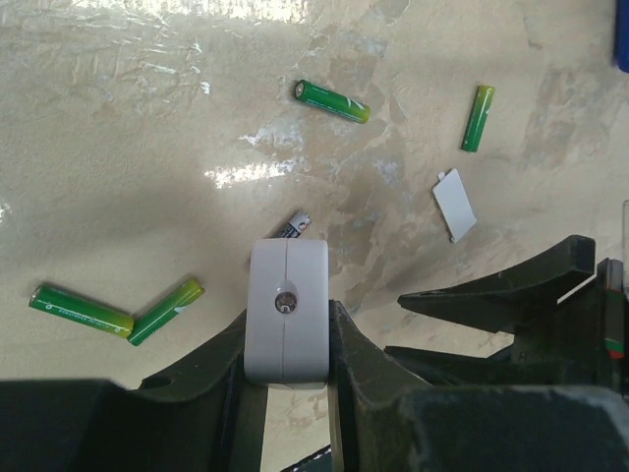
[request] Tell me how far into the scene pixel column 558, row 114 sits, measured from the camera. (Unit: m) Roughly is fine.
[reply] About 0.31 m.
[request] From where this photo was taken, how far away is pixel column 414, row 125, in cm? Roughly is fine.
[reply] Close to 24 cm.
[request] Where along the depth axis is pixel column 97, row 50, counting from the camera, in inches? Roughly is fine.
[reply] I'd say 6 in.
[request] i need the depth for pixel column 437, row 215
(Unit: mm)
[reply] It's 283 mm away.
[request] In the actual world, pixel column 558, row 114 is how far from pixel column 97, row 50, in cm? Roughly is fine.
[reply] Just about 33 cm.
